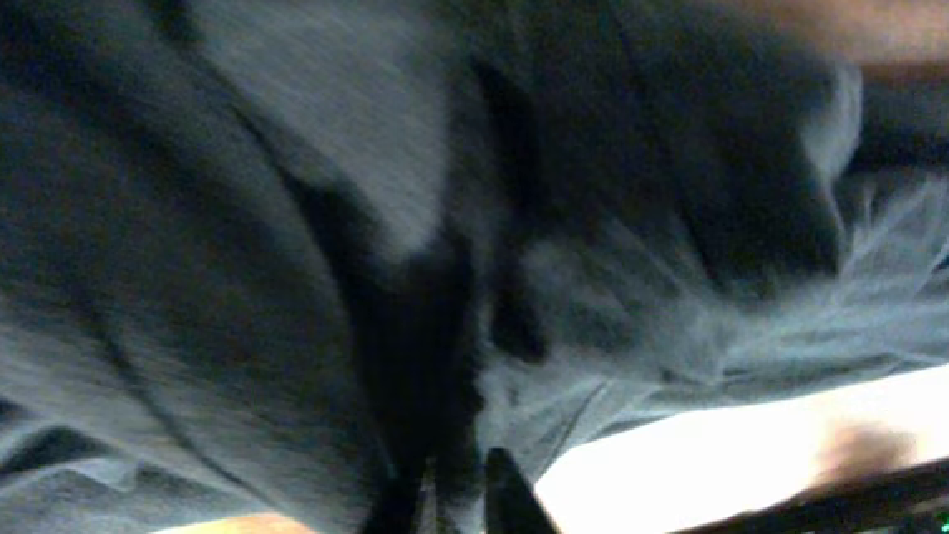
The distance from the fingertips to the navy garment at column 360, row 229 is 0.068 m.
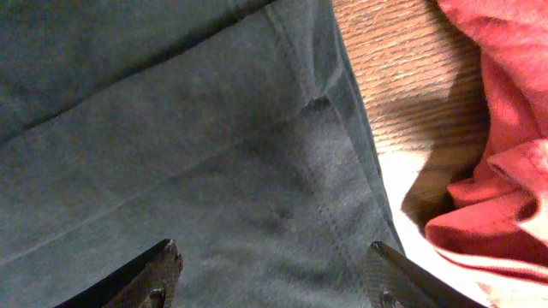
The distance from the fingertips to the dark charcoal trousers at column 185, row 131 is 0.068 m.
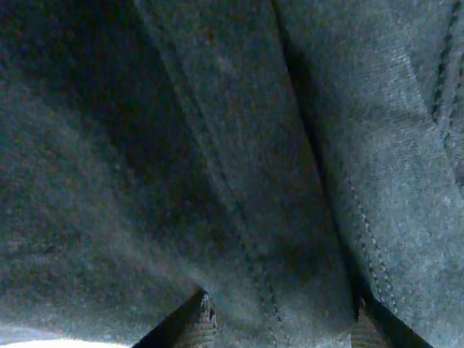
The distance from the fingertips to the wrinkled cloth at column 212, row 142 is 0.050 m.
